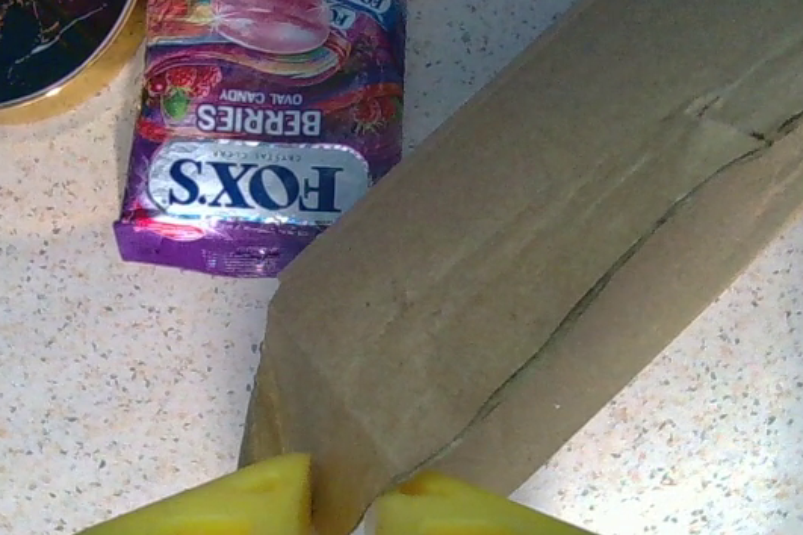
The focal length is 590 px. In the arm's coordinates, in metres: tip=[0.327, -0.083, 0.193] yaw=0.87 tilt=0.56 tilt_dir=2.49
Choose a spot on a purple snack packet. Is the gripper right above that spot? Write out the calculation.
Purple snack packet: pixel (266, 127)
Going straight down, the gripper lands at: (352, 379)
Error right in the picture ≈ -0.036 m
Error up in the picture ≈ 0.110 m
Picture right, in the arm's axes = (cos(yaw), sin(yaw)) = (cos(0.87), sin(0.87)) = (0.645, 0.764)
Picture up, in the arm's axes = (-sin(yaw), cos(yaw)) = (-0.764, 0.645)
Move = error right * picture right + error up * picture up = -0.036 * (0.645, 0.764) + 0.110 * (-0.764, 0.645) = (-0.107, 0.043) m
New position = tip + move = (0.327, -0.083) + (-0.107, 0.043) = (0.220, -0.040) m
Length of the move = sqrt((-0.107)^2 + 0.043^2) = 0.115 m
Lined up (within 0.02 m)? 0.115 >= 0.02, so no
